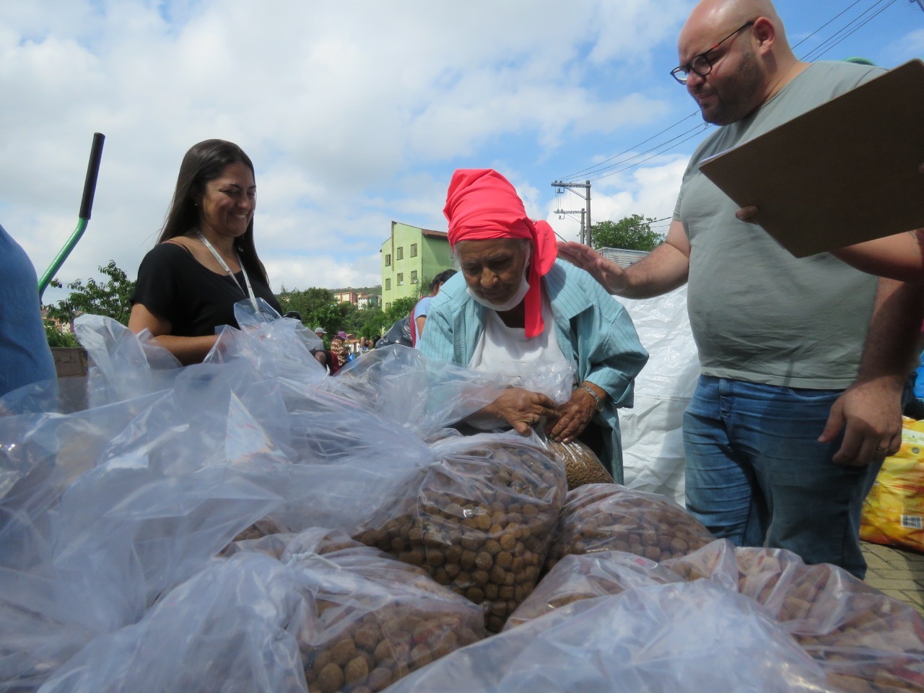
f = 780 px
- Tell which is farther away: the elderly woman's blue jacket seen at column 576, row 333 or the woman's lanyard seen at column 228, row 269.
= woman's lanyard
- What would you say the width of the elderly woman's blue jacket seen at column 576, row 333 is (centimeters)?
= 47.0
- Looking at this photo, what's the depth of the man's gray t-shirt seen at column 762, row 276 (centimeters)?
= 155.7
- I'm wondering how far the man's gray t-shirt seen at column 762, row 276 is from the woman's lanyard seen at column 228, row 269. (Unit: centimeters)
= 126.1
